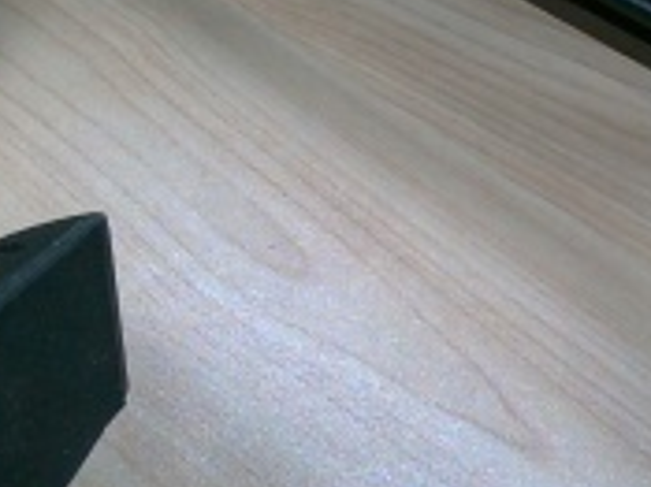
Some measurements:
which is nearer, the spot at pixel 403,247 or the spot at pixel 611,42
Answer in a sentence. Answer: Looking at the spot at pixel 403,247 and the spot at pixel 611,42, the camera sits closer to the spot at pixel 403,247.
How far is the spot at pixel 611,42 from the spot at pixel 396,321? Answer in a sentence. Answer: The spot at pixel 611,42 and the spot at pixel 396,321 sit about 108 millimetres from each other.
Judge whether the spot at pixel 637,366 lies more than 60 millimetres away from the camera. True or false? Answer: true
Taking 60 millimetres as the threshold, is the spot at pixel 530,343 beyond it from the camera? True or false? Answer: true
